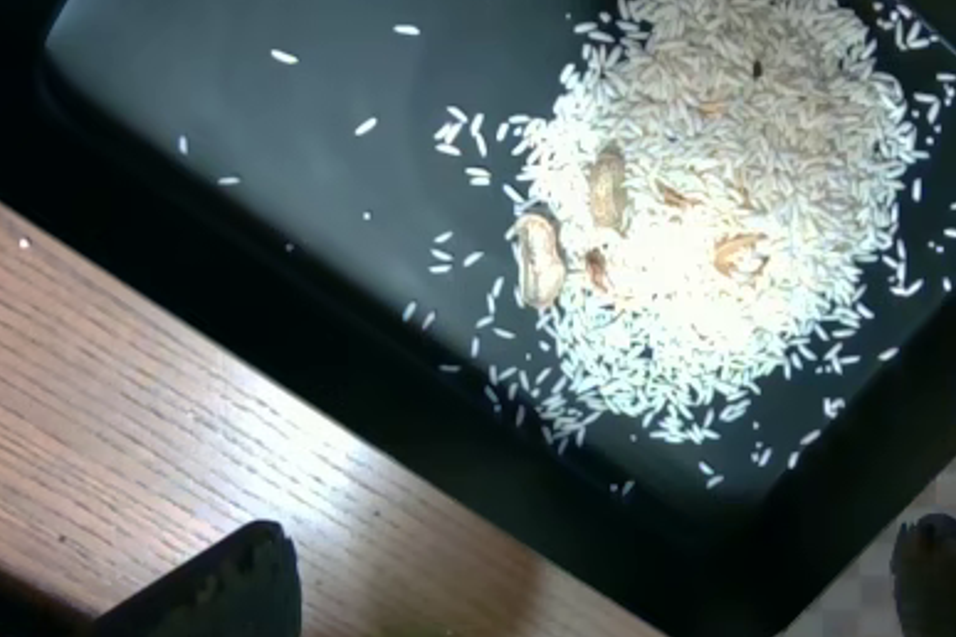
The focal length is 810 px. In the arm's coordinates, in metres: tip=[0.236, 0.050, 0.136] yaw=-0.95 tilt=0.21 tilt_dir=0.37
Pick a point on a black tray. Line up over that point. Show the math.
Black tray: at (87, 18)
Going straight down, the gripper lands at: (563, 270)
Gap right in the image ≈ -0.128 m
Gap up in the image ≈ 0.069 m
Image right, in the arm's axes = (cos(yaw), sin(yaw)) = (cos(-0.95), sin(-0.95)) = (0.582, -0.813)
Image up, in the arm's axes = (-sin(yaw), cos(yaw)) = (0.813, 0.582)
Move = gap right × image right + gap up × image up = -0.128 × (0.582, -0.813) + 0.069 × (0.813, 0.582) = (-0.018, 0.144) m
New position = tip + move = (0.236, 0.050) + (-0.018, 0.144) = (0.218, 0.194) m
Distance to move = √((-0.018)² + 0.144²) = 0.145 m
Lined up before moving (within 0.02 m)? 0.145 ≥ 0.02, so no
